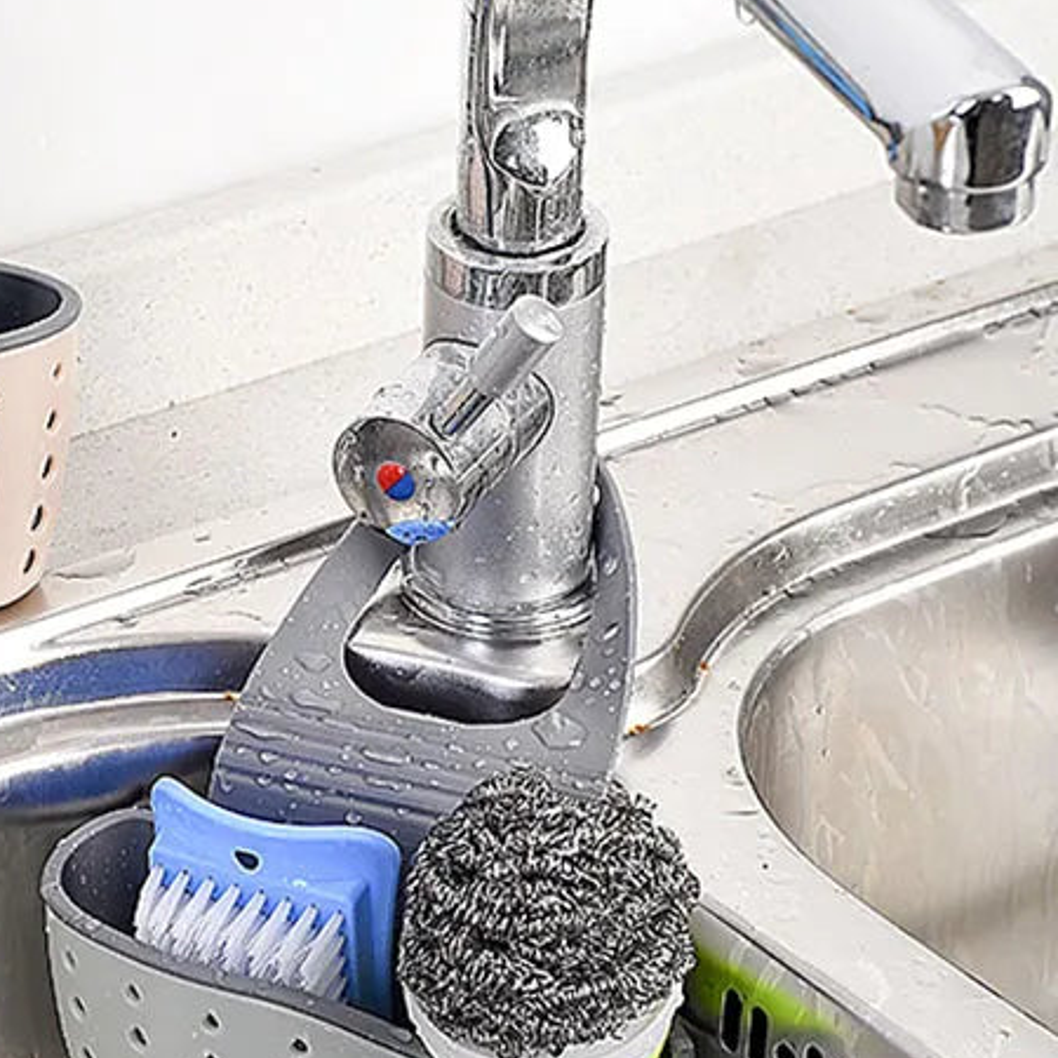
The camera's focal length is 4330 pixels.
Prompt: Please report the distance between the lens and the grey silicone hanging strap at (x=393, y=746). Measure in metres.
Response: 0.980

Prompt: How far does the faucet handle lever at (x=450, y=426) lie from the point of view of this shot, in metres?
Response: 0.957

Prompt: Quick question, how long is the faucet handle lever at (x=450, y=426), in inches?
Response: 2.5

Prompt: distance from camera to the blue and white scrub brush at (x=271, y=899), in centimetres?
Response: 96.0

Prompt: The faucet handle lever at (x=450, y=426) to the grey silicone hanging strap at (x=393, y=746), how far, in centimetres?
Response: 7.6

